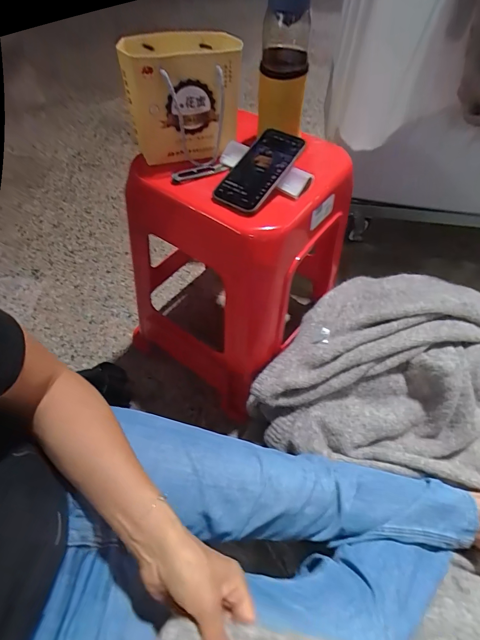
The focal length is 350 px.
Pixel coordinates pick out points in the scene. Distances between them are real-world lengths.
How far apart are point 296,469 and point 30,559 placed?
34.1 cm

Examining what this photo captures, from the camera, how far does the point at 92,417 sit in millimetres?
360

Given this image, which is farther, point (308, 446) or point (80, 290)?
point (80, 290)

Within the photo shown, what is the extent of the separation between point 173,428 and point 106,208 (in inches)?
36.34

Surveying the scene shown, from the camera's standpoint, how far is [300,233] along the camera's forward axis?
1.719ft

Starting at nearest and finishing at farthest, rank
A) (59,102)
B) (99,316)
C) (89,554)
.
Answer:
1. (89,554)
2. (99,316)
3. (59,102)

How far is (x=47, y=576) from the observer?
325 millimetres

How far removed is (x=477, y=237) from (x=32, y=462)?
3.784 ft

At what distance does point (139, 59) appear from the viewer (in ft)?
1.48

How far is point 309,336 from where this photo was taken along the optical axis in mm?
700

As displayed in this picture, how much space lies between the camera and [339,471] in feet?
1.89

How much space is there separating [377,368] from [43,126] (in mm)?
1617

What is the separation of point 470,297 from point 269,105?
1.707 ft

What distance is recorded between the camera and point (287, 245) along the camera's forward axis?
51.2 cm

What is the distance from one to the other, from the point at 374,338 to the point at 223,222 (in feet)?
1.19

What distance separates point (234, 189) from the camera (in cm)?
50.5

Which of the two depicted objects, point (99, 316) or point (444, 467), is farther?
point (99, 316)

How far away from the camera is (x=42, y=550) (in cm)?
32.3

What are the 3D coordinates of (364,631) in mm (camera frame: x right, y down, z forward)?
(137, 343, 389)

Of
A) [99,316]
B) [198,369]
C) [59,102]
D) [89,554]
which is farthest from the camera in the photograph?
[59,102]

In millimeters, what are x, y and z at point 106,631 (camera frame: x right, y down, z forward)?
(-132, 307, 348)

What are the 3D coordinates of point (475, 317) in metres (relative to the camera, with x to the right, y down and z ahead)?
(0.450, -0.006, 0.674)

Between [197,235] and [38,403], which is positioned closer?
[38,403]
